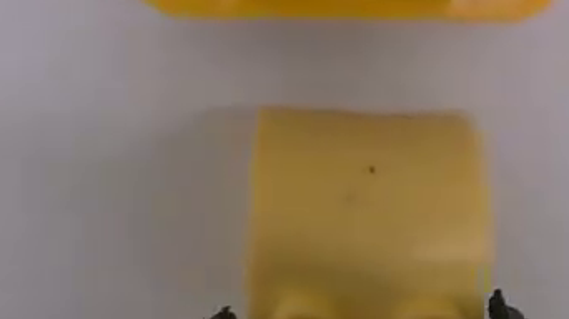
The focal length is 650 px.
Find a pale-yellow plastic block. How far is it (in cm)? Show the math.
Position in the image: (373, 230)
Edges: (249, 286), (485, 294)
Size in the image = sqrt((485 - 249)^2 + (294 - 286)^2) = 236 px
True size: about 3.0 cm
Distance = focal length * true size / size in the image = 650 * 3.0 / 236 = 8.3 cm
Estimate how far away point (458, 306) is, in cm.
8.2
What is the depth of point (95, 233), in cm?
10.3
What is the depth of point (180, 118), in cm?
9.8
